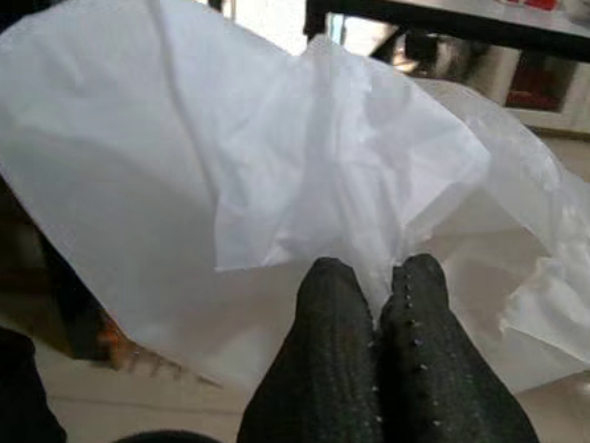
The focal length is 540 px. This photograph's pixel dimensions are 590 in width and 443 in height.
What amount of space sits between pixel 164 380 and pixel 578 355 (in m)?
0.922

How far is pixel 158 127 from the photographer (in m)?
0.105

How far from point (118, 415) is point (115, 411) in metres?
0.010

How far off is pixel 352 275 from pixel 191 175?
0.134ft

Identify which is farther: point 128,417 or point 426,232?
point 128,417

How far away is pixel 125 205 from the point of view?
0.111 metres

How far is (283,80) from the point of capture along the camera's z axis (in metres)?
0.110

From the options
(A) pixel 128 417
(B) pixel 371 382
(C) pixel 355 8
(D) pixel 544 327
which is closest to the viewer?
(B) pixel 371 382

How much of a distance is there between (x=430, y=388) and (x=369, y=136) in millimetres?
58

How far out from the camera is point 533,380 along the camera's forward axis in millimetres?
124

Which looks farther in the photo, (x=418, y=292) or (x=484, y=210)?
(x=484, y=210)

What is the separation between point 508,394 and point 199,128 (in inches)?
2.85

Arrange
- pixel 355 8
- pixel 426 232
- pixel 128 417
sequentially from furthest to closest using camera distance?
pixel 128 417
pixel 355 8
pixel 426 232

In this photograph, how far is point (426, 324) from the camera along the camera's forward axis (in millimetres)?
69

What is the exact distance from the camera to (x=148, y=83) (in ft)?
0.345

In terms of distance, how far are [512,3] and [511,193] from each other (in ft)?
2.163

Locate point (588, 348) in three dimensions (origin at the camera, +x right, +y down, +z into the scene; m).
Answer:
(0.070, 0.031, 0.122)

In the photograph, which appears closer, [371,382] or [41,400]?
[371,382]

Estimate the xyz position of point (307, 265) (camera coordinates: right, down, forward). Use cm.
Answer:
(0.2, 0.8, 9.7)

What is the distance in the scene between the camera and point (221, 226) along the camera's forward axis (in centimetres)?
10.2

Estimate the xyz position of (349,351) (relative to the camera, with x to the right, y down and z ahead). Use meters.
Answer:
(0.007, 0.015, 0.062)

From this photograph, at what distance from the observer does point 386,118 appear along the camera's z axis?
0.108 metres

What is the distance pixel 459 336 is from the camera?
68 millimetres
